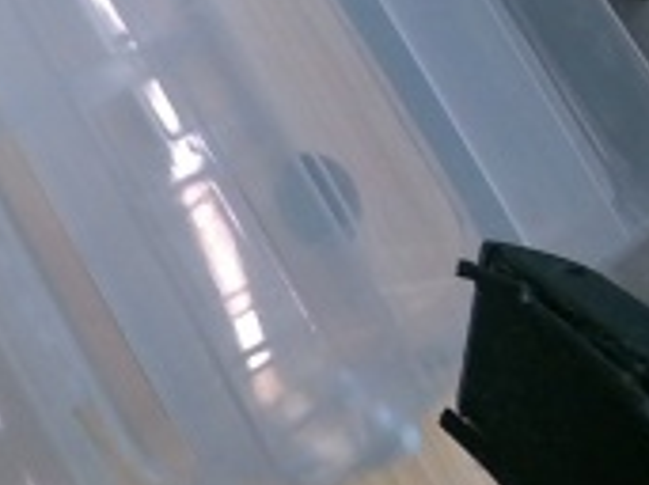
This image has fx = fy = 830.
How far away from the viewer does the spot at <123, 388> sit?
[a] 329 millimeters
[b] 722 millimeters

[a]

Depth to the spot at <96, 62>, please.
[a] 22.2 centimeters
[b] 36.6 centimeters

[b]

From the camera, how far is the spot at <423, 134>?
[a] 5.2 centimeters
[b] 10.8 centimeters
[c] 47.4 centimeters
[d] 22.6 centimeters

[c]

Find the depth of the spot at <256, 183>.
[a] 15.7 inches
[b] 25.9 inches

[a]

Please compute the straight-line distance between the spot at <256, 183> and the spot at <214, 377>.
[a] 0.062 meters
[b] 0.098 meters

[b]

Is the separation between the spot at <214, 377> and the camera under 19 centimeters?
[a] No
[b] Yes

[a]

